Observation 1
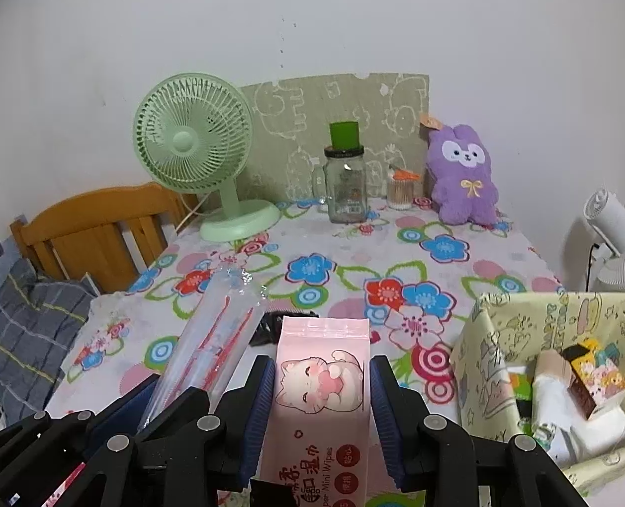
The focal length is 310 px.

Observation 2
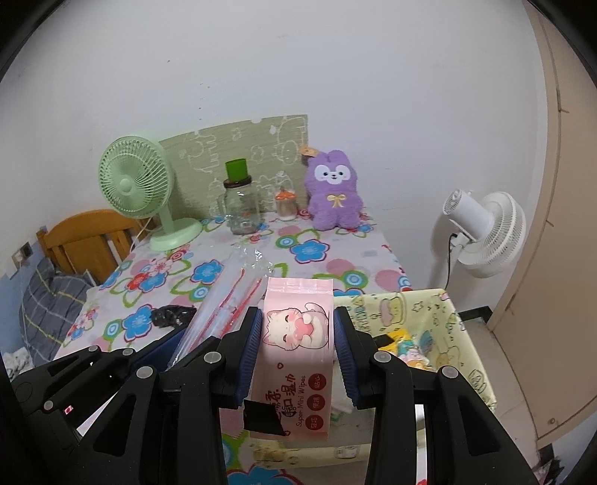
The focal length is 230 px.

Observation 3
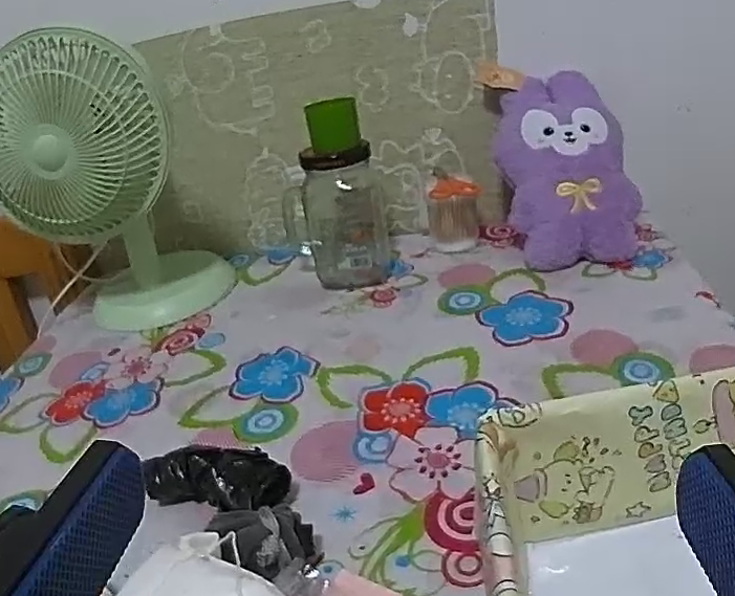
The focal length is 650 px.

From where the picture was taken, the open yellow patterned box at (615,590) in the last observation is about 0.275 m away.
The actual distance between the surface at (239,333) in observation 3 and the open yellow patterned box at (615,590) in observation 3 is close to 0.428 m.
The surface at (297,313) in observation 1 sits 0.360 m from the camera.
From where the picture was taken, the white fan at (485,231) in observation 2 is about 0.499 m away.
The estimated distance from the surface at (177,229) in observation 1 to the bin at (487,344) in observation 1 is 0.740 m.
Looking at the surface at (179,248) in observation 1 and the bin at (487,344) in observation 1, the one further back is the surface at (179,248) in observation 1.
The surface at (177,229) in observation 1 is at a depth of 0.737 m.
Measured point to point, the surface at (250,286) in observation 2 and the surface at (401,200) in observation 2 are 0.667 m apart.
